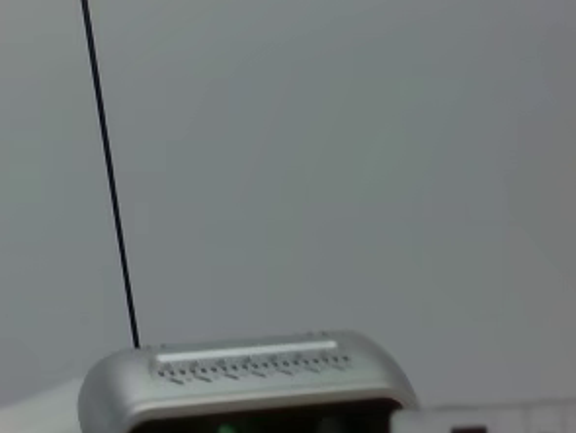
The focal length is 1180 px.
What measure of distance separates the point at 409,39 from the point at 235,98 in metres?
0.133

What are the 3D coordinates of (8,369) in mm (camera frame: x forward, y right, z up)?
(824, -195, -107)

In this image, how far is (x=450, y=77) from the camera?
0.860m

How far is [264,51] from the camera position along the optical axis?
0.838 metres

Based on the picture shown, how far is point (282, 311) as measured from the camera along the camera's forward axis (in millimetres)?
856

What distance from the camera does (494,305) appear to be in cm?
87.9

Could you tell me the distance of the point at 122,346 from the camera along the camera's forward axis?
0.839m

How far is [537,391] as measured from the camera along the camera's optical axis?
0.890 m

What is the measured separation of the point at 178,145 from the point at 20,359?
0.187m

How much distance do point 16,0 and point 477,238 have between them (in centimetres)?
37.1

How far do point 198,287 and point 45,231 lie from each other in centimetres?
11.5

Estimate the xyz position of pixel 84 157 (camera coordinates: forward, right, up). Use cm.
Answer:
(82.2, -14.2, 4.2)

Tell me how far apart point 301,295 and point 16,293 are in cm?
20.2

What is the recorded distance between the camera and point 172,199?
83.5 cm

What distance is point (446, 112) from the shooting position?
33.90 inches

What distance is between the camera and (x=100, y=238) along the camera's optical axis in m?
0.828

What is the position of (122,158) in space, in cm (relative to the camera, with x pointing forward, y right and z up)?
(82.7, -11.7, 4.1)

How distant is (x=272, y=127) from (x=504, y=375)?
0.252 m
